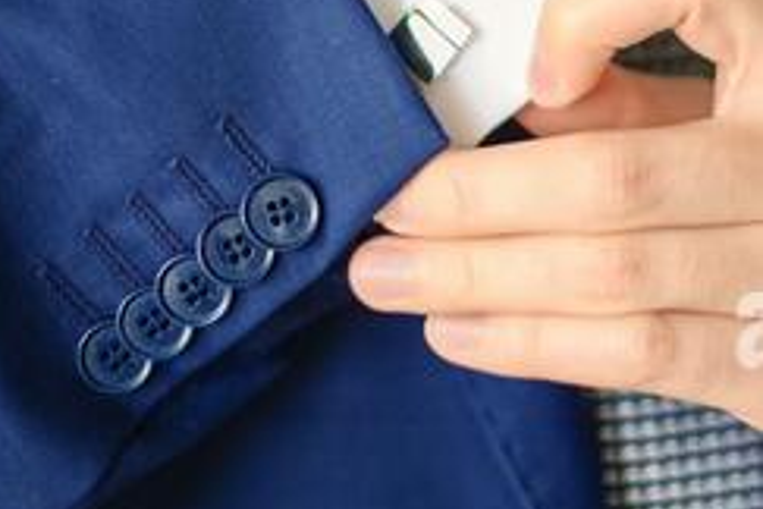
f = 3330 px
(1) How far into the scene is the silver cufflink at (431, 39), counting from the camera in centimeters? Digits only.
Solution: 64.2
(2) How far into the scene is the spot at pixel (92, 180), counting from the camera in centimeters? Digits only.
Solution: 63.9
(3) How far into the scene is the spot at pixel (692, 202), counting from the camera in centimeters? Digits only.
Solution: 62.5
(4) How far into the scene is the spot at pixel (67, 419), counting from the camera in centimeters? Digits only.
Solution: 64.1
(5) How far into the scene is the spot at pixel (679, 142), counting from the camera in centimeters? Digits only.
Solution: 62.3
